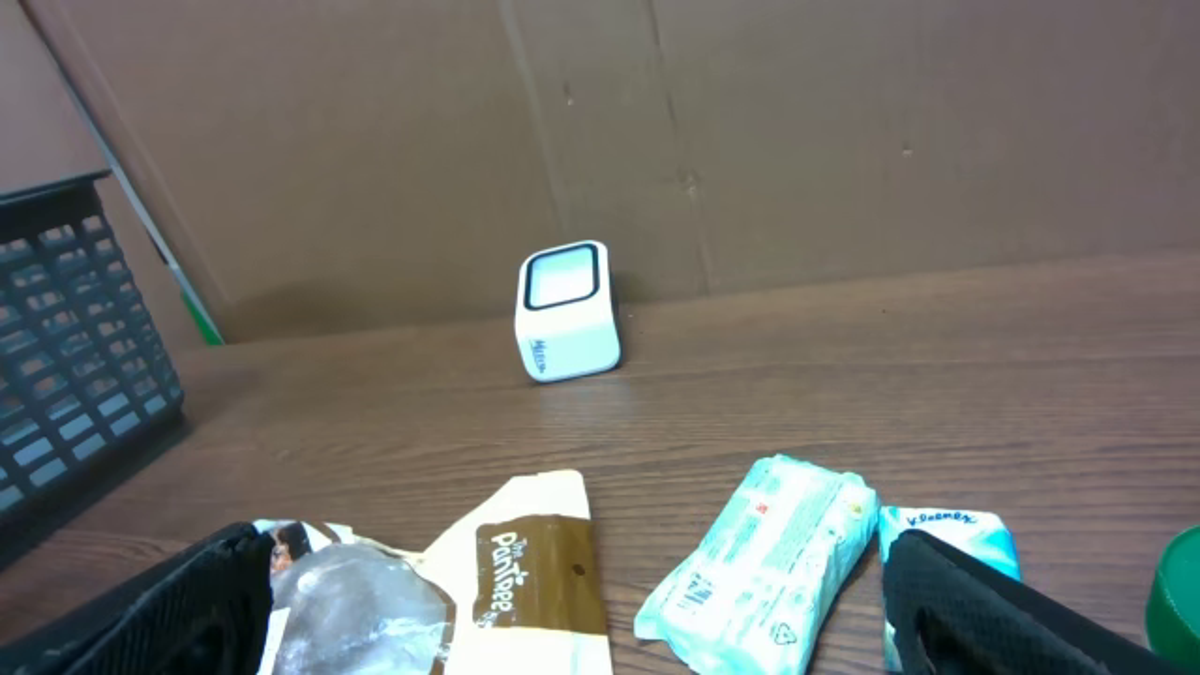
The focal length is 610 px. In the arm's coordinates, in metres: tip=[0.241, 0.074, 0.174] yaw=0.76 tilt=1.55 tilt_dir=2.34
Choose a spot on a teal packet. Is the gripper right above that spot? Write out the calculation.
Teal packet: at (972, 531)
Spot straight below the gripper: below the image
Error right in the image ≈ 0.128 m
Error up in the image ≈ 0.127 m
Image right, in the arm's axes = (cos(yaw), sin(yaw)) = (cos(0.76), sin(0.76)) = (0.725, 0.689)
Image up, in the arm's axes = (-sin(yaw), cos(yaw)) = (-0.689, 0.725)
Move = error right · image right + error up · image up = 0.128 · (0.725, 0.689) + 0.127 · (-0.689, 0.725) = (0.005, 0.180) m
New position = tip + move = (0.241, 0.074) + (0.005, 0.180) = (0.246, 0.254) m
Distance to move = √(0.005² + 0.180²) = 0.180 m
Lined up (within 0.02 m)? 0.180 ≥ 0.02, so no
